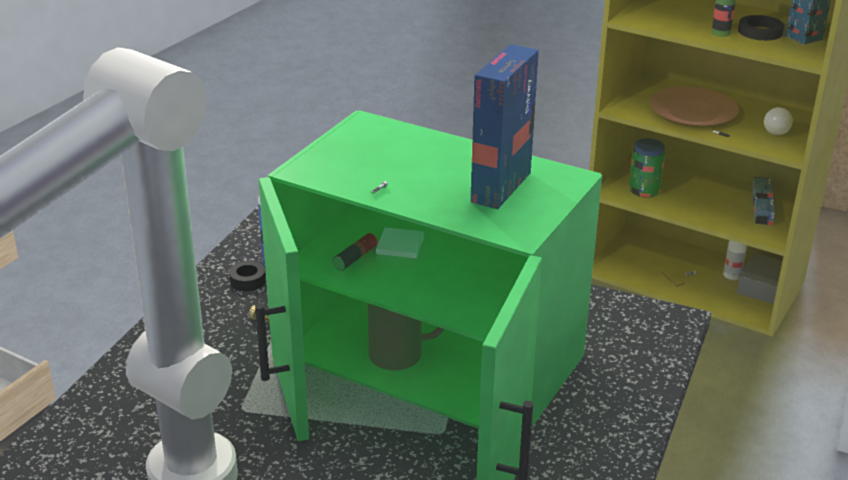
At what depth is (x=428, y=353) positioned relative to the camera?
160.6cm

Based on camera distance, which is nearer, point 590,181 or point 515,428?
point 515,428

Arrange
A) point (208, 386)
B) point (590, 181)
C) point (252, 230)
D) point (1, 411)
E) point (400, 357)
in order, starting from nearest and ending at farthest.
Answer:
point (208, 386) < point (590, 181) < point (400, 357) < point (252, 230) < point (1, 411)

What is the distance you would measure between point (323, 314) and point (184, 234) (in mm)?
488

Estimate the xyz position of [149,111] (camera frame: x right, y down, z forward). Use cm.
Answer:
(-25.4, -11.9, 109.4)

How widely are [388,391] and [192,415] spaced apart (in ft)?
1.045

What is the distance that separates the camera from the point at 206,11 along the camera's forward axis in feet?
16.356

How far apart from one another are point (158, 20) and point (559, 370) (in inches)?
141.78

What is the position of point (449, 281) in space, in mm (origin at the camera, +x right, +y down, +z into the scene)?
(33, 53, 1509)

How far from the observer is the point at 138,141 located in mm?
1131

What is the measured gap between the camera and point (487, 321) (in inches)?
56.60

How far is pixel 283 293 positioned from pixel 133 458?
0.928ft

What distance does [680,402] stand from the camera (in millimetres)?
1546

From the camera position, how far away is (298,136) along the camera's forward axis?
13.744 ft

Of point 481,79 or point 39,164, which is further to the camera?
point 481,79

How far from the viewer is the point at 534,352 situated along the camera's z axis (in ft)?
4.514

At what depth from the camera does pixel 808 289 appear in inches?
134.36
